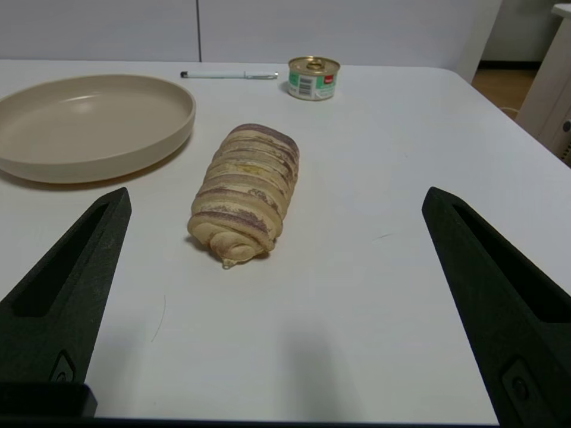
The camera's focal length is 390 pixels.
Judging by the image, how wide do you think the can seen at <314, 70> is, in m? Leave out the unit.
0.058
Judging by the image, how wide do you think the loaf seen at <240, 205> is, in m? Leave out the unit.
0.063
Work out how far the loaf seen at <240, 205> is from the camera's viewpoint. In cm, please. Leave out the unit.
24.9
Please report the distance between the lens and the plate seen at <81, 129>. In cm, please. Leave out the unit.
40.8
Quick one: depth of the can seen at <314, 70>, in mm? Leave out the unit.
491
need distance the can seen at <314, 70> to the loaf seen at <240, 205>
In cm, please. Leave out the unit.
31.5
